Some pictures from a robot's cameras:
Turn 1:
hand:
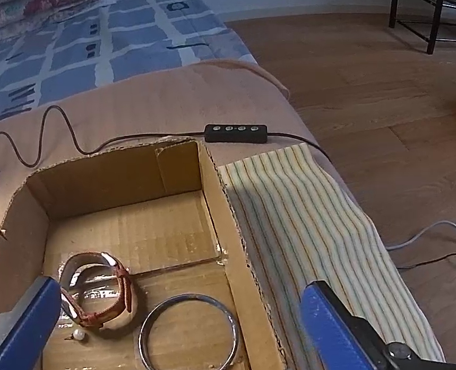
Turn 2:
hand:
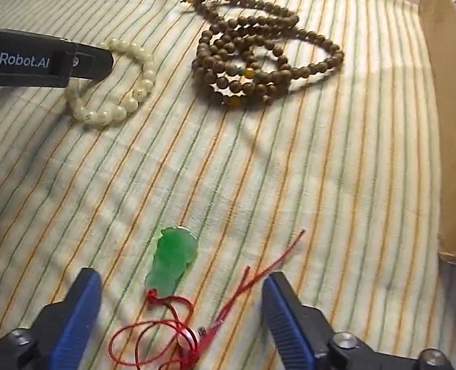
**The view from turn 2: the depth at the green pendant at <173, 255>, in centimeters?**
13

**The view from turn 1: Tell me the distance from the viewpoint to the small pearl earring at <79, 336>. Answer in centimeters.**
21

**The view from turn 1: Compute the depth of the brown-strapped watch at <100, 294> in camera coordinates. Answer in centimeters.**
23

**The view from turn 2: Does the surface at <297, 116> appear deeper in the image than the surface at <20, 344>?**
Yes.

